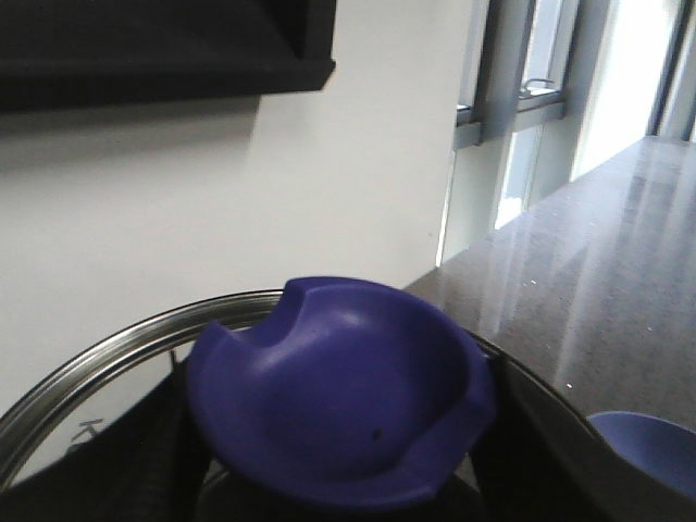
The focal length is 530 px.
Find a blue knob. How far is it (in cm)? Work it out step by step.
Pixel: (338, 412)
Endpoints: (208, 326), (463, 453)
Apparent span = sqrt((463 - 208)**2 + (453 - 326)**2) = 285 px
Real span ~ 6.0 cm
Depth = focal length * real span / apparent span = 530 * 6.0 / 285 = 11.2 cm
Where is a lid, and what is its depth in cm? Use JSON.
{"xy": [109, 348], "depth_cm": 18.3}
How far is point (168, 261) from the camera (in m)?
0.42
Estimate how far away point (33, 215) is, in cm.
33.2
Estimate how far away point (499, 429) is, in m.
0.10
